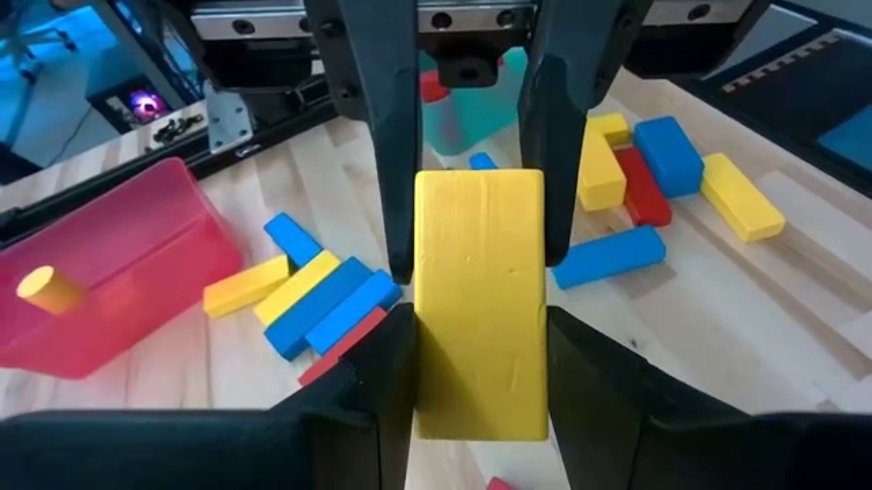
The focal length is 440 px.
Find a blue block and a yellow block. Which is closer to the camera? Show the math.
Blue block: at (661, 140), depth ≈ 33.6 cm
Yellow block: at (480, 208), depth ≈ 9.9 cm
Depths: 9.9 < 33.6
Closer: yellow block
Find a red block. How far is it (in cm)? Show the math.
Location: (646, 204)
Opposite edges: (626, 195), (655, 181)
Span in the image = √((655 - 626)² + (195 - 181)²) = 32 px
True span ≈ 2.4 cm
Distance from the camera = focal length × true span / span in the image = 440 × 2.4 / 32 = 33.0 cm
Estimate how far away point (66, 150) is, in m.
2.43
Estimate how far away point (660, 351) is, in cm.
27.0
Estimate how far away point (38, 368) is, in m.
0.33
